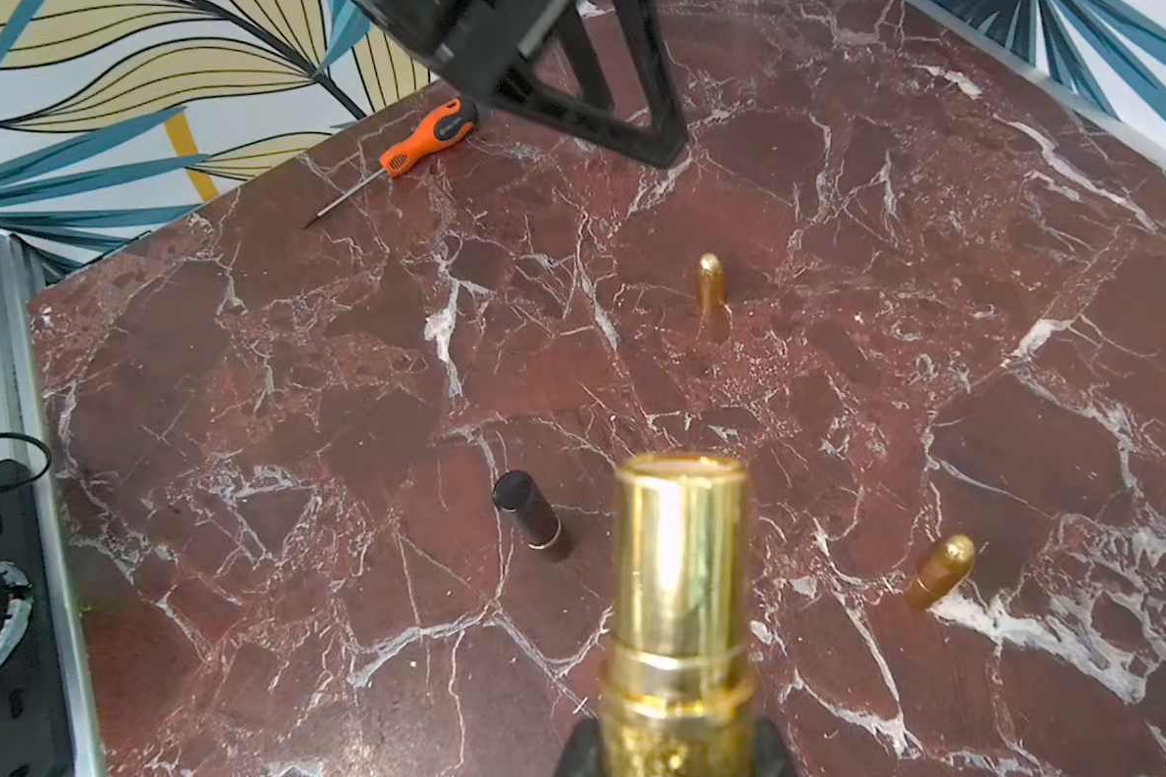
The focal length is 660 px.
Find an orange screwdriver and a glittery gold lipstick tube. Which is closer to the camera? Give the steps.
Orange screwdriver: pixel (445, 125), depth ≈ 51.6 cm
Glittery gold lipstick tube: pixel (680, 685), depth ≈ 7.4 cm
Depths: 7.4 < 51.6
Closer: glittery gold lipstick tube
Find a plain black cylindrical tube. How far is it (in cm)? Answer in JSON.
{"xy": [517, 493], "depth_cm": 29.9}
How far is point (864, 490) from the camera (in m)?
0.366
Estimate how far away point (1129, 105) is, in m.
0.484
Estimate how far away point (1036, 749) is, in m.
0.302
